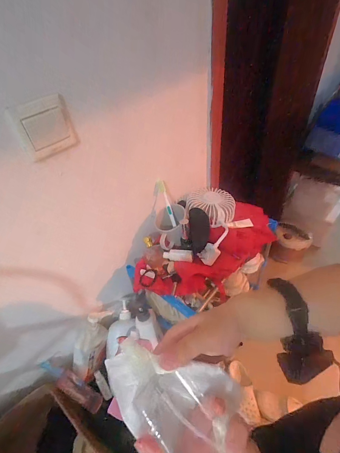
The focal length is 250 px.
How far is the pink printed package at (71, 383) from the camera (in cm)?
65.5
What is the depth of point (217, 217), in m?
0.654
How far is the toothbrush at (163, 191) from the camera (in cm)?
67.7
